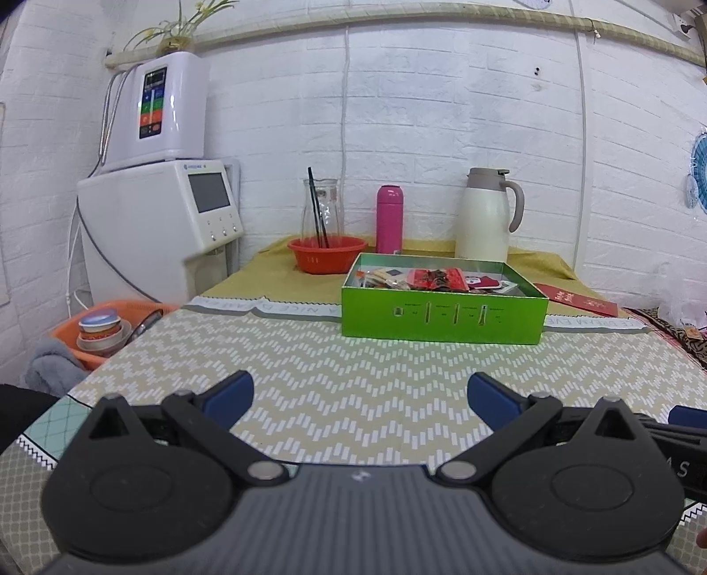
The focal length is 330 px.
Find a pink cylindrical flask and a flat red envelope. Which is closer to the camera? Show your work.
Pink cylindrical flask: at (389, 218), depth ≈ 74.6 cm
Flat red envelope: at (577, 298), depth ≈ 59.9 cm
Depths: 59.9 < 74.6
Closer to the camera: flat red envelope
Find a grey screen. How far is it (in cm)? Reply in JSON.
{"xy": [209, 192], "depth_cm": 70.6}
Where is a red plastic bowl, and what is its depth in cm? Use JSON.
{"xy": [327, 254], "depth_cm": 68.6}
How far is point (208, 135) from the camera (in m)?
0.791
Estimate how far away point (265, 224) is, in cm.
86.4
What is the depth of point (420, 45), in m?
0.672
